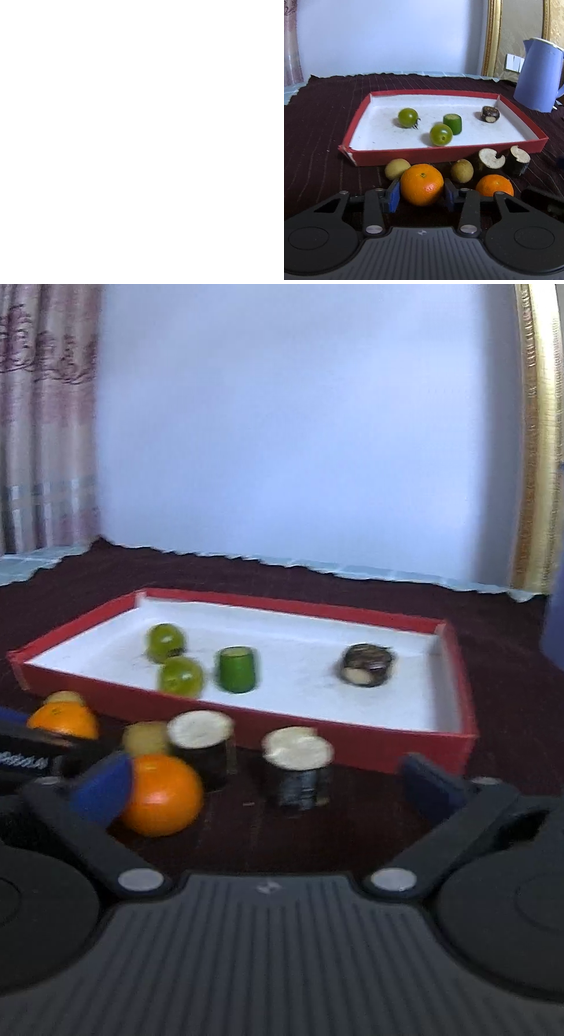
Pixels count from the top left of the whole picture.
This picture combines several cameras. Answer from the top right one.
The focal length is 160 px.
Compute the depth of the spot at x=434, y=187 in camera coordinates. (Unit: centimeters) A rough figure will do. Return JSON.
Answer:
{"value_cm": 13}
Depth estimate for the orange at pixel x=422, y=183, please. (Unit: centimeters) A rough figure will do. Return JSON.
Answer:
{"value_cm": 13}
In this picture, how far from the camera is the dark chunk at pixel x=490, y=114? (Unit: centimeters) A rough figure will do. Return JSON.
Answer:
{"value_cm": 29}
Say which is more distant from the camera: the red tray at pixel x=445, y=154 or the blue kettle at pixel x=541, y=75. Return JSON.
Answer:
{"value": "blue kettle"}
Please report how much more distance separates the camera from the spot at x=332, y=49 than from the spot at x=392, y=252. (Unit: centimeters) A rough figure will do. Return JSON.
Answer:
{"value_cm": 73}
